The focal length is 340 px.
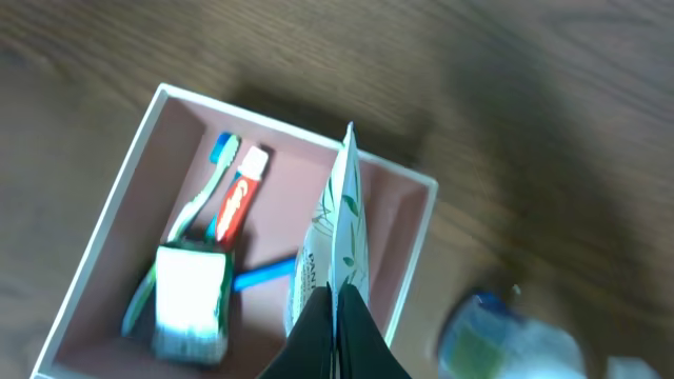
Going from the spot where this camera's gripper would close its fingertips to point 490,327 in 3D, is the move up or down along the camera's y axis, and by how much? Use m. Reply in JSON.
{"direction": "down", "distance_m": 0.060}

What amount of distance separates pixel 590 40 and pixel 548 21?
0.149 feet

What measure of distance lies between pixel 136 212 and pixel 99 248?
0.115ft

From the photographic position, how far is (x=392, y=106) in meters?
0.318

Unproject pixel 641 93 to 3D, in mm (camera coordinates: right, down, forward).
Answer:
(300, -92, 330)

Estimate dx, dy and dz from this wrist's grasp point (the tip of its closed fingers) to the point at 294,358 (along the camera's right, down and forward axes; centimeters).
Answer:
(-0.6, -0.6, -3.7)

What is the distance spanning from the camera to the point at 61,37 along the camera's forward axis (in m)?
0.311

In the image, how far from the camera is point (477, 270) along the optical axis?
0.994 ft

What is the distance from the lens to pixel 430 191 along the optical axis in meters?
0.222

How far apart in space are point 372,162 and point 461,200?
0.122 metres

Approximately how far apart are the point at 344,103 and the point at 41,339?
0.325 m

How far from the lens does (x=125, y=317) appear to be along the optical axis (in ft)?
0.901

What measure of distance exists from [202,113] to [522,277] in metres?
0.302

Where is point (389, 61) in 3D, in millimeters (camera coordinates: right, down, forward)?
(52, -120, 323)

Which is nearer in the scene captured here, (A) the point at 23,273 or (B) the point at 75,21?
(A) the point at 23,273

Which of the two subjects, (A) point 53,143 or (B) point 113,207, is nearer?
(B) point 113,207

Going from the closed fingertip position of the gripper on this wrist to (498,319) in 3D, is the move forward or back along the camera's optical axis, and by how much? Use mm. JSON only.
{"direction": "forward", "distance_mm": 137}

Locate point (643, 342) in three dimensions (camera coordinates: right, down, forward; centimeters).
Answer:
(27.5, 13.7, 30.1)

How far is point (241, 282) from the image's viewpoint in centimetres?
28.5

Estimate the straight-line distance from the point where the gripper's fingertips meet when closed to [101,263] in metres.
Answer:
0.196

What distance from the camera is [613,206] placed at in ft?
1.034

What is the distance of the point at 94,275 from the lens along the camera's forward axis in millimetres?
217

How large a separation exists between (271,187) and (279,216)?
2.6 cm

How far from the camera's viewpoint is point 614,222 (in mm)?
313

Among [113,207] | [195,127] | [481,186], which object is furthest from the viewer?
[481,186]

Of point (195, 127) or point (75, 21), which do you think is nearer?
point (195, 127)

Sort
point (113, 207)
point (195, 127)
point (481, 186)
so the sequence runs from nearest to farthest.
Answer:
point (113, 207), point (195, 127), point (481, 186)
